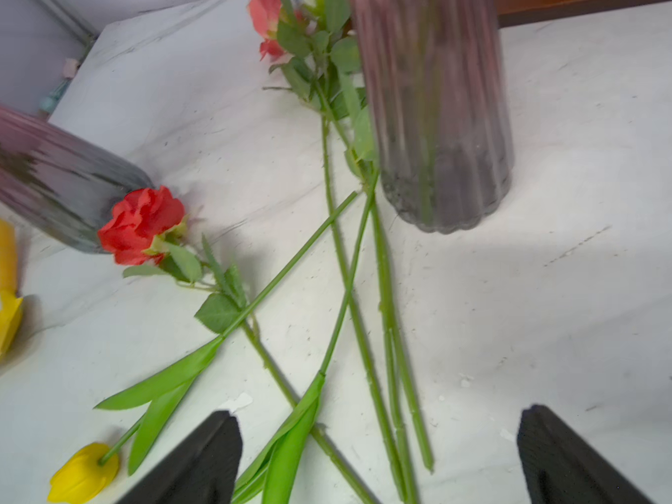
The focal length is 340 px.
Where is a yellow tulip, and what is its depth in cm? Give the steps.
Location: (80, 479)
Edges: (67, 461), (97, 494)
Apparent size = √((97 - 67)² + (494 - 461)²) = 45 px
Real size ≈ 3.3 cm
Depth = focal length × real size / apparent size = 340 × 3.3 / 45 = 24.9 cm
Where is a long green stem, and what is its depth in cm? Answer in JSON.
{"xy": [326, 155], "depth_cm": 33.5}
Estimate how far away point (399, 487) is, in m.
0.213
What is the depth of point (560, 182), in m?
0.264
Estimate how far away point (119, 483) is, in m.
0.272
